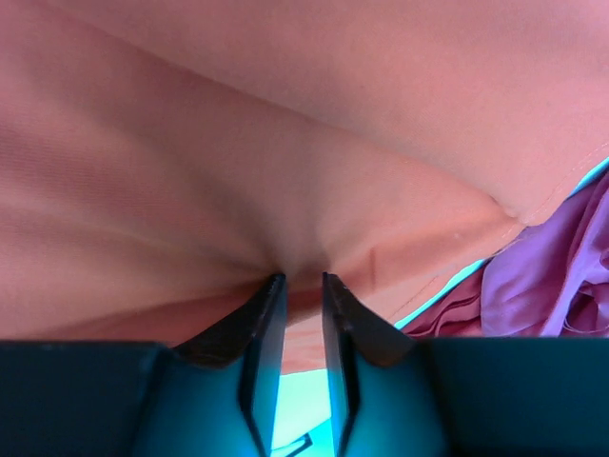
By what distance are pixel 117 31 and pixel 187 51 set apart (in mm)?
12

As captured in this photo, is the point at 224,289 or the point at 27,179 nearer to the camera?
the point at 27,179

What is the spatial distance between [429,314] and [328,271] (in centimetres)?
15.3

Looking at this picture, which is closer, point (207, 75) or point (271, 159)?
point (207, 75)

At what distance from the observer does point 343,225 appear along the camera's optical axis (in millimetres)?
134

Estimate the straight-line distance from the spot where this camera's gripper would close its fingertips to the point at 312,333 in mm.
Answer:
56

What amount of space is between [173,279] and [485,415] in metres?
0.11

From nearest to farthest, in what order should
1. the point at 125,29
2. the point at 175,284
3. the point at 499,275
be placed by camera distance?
the point at 125,29 → the point at 175,284 → the point at 499,275

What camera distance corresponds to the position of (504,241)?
203 mm

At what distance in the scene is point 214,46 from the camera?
7.3 cm

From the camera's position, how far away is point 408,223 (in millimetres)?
148

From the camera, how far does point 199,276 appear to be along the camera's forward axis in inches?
5.06

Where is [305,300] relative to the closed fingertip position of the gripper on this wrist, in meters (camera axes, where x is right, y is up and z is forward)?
(0.002, -0.011, 0.014)

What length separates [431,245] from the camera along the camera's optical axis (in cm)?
16.7

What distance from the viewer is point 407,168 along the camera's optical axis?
0.13 m

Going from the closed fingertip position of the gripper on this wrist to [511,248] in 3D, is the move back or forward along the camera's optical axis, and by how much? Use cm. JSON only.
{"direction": "forward", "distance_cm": 8.0}

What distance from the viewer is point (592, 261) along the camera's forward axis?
219 mm

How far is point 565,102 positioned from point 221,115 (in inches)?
4.74

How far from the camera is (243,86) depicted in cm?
8.2

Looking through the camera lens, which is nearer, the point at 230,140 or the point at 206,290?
the point at 230,140

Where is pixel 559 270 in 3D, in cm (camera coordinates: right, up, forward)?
(15.7, -2.7, 22.5)

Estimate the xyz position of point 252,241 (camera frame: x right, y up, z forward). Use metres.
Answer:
(-0.016, -0.005, 0.123)

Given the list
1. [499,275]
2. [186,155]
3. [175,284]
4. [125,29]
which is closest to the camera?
[125,29]

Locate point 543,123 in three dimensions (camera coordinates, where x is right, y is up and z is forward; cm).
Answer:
(8.6, 3.7, 13.2)

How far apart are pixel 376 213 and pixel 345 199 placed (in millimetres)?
18

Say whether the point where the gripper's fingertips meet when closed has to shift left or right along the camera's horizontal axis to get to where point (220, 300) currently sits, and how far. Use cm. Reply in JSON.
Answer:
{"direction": "left", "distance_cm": 3.1}

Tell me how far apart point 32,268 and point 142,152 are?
46 mm
